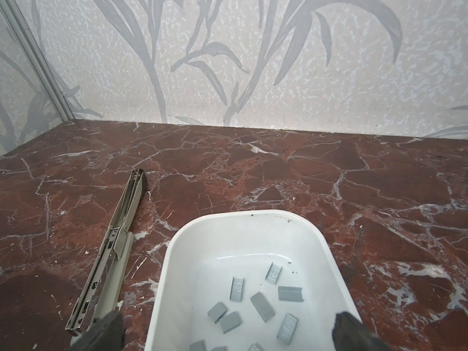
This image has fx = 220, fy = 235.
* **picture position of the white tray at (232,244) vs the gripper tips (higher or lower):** higher
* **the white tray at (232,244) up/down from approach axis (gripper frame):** down by 0.09 m
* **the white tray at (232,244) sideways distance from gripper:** right by 0.01 m
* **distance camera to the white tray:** 0.28 m
